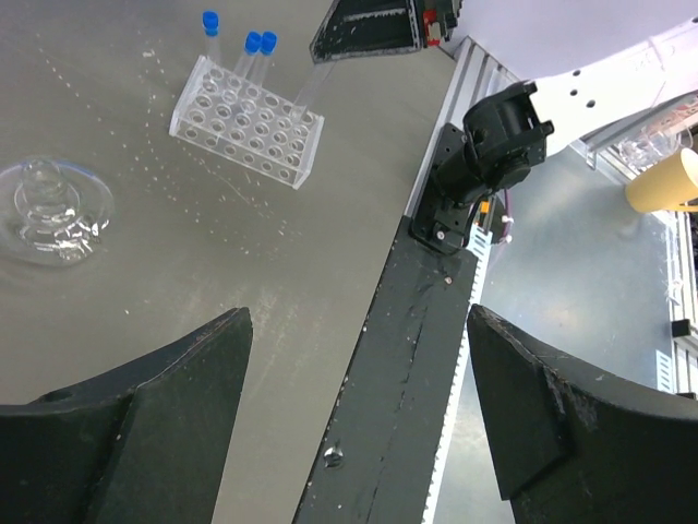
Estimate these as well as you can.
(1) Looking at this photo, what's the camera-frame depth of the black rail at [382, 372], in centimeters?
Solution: 42.0 cm
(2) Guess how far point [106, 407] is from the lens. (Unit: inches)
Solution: 2.6 in
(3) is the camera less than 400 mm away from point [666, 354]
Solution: No
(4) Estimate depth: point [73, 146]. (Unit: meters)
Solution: 0.353 m
